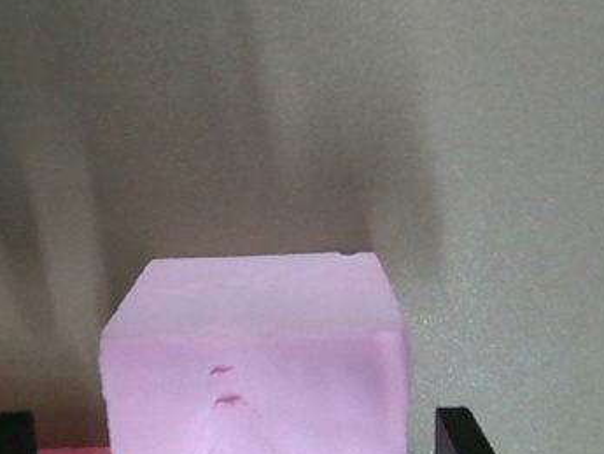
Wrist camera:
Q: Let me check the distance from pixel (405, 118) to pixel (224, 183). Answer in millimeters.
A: 53 millimeters.
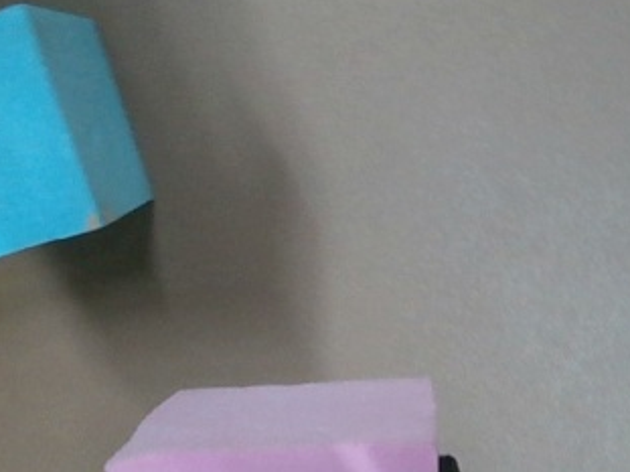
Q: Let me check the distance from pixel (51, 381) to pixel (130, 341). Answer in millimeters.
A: 32 millimeters.
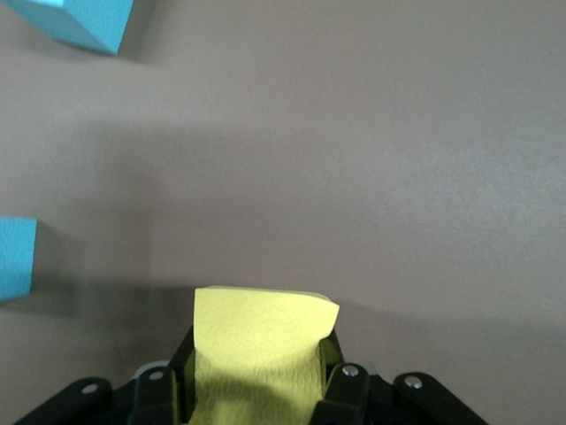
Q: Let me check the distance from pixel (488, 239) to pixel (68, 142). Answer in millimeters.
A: 328 millimeters.
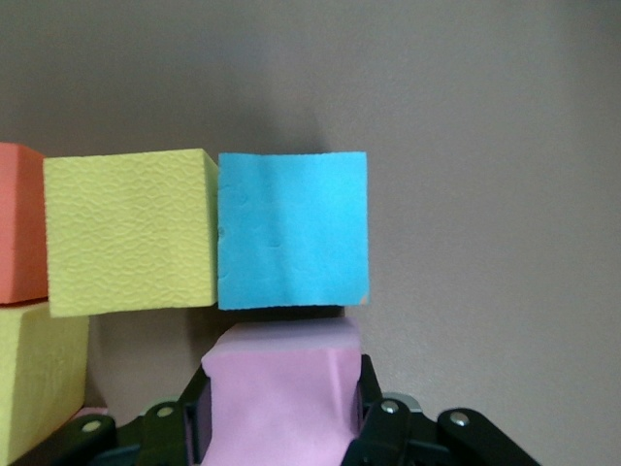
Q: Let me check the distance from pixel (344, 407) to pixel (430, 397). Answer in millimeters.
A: 96 millimeters.
